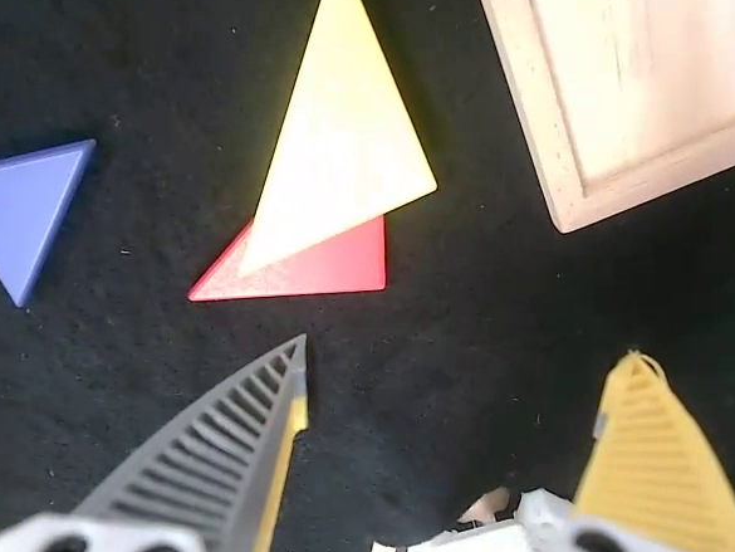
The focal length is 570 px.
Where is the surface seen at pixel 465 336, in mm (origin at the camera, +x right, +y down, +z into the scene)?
(37, 23, 218)

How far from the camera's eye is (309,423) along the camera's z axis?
235mm

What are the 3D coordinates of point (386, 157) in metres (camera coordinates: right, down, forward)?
(0.005, -0.034, 0.164)

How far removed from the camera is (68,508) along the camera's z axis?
25.1cm

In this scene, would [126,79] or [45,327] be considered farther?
[45,327]

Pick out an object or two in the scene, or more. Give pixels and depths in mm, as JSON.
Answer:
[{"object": "red triangle", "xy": [318, 264], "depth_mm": 187}, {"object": "yellow triangle", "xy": [337, 146], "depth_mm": 161}, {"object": "violet-blue triangle", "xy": [19, 211], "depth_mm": 171}]

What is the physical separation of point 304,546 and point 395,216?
0.578ft

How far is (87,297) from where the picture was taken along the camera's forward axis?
19.7 cm

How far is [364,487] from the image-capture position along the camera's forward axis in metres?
0.257

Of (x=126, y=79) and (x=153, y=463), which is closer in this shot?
(x=153, y=463)

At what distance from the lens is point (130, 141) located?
0.557 ft

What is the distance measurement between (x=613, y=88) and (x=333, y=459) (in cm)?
17.7

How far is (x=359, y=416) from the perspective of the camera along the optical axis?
23.6 centimetres

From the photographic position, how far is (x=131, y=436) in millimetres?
233

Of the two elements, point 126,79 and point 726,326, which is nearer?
point 126,79

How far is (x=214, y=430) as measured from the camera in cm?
9.6

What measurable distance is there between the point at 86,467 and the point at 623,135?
0.793ft

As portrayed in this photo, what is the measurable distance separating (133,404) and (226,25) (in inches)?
5.82
